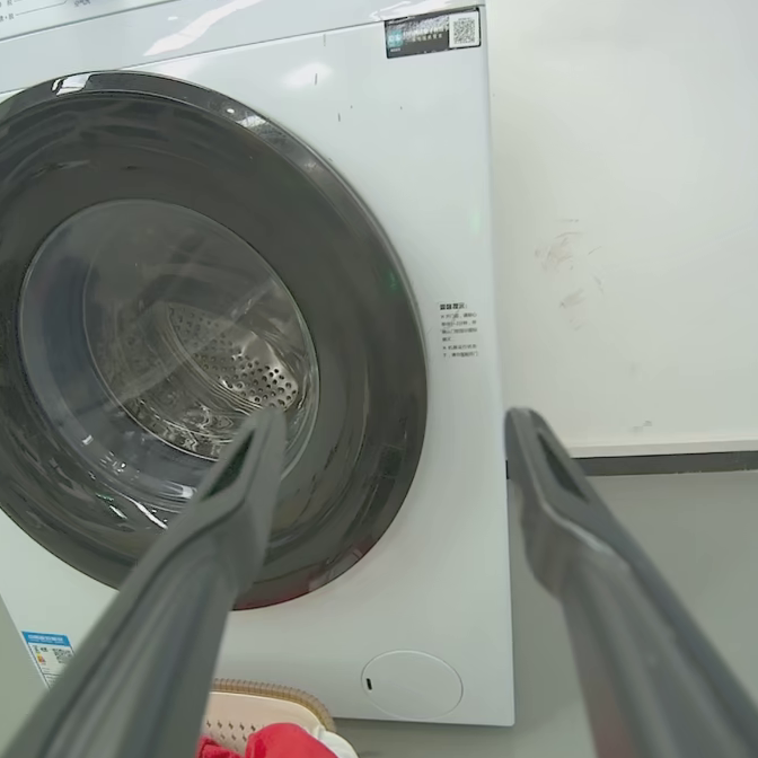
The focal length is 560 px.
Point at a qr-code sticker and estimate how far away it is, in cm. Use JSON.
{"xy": [433, 31], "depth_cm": 38.1}
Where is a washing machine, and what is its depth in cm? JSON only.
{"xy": [446, 535], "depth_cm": 53.4}
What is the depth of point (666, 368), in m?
1.043
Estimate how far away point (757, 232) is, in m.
0.932
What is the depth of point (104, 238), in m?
0.490
